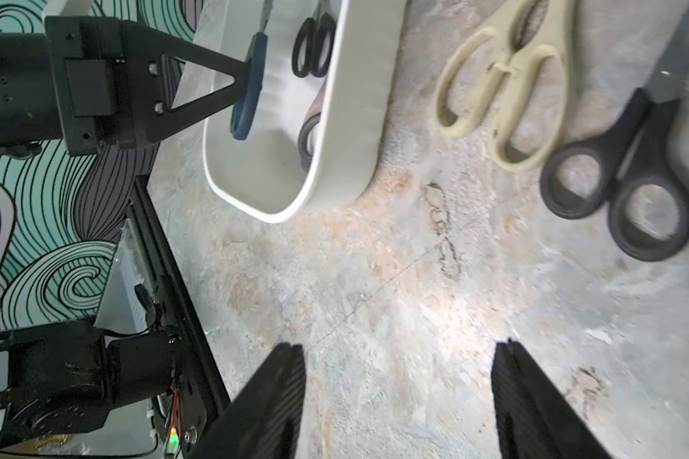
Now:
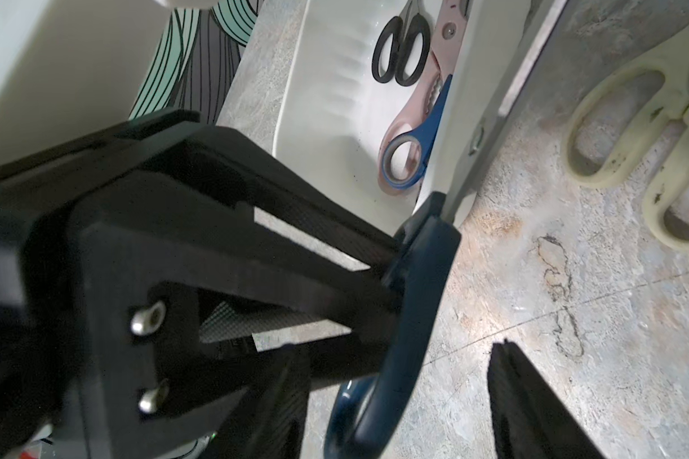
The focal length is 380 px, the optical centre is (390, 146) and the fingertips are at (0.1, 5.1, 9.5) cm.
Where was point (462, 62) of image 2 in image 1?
[338, 42]
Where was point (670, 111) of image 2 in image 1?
[499, 65]
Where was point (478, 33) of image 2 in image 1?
[350, 17]
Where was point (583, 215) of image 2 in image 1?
[454, 160]
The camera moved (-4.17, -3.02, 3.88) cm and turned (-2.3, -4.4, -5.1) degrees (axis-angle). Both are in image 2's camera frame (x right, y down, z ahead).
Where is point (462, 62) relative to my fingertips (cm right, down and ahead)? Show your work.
In image 1: (338, 42)
Lens distortion: small
Corrected for the turn = (338, 42) rotated by (2.3, 4.4, 5.1) degrees = (377, 23)
Parallax in x = 377 - 462 = -85 px
Pixels from centre = 377 - 390 = -13 px
Depth = (focal length * move right - pixels from centre * move ahead) / parallax = (380 * (-4.17) - (-13) * 3.88) / (-85) = (-1584.6 - (-50.44)) / (-85) = -1534.16 / (-85) = 18.0 cm
Right of the camera ~ 3.4 cm
Down from the camera ~ -3.7 cm
Offset = (right, down, depth) - fingertips = (3.4, -3.7, 18.0) - (0.1, 5.1, 9.5) = (3.3, -8.8, 8.5) cm
Would the fingertips close on that exact spot? no
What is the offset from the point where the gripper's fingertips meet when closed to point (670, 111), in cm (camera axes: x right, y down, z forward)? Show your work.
In image 1: (499, 65)
Lens distortion: small
Corrected for the turn = (499, 65) rotated by (2.3, 4.4, 5.1) degrees = (540, 58)
Parallax in x = 540 - 670 = -130 px
Pixels from centre = 540 - 390 = 150 px
Depth = (focal length * move right - pixels from centre * move ahead) / parallax = (380 * (-4.17) - 150 * 3.88) / (-130) = (-1584.6 - 582) / (-130) = -2166.6 / (-130) = 16.7 cm
Right of the camera = (x - centre x) * depth / focal length = (670 - 390) * 16.7 / 380 = 12.3 cm
Down from the camera = (y - centre y) * depth / focal length = (111 - 146) * 16.7 / 380 = -1.5 cm
Offset = (right, down, depth) - fingertips = (12.3, -1.5, 16.7) - (0.1, 5.1, 9.5) = (12.2, -6.6, 7.2) cm
Would the fingertips close on that exact spot? no
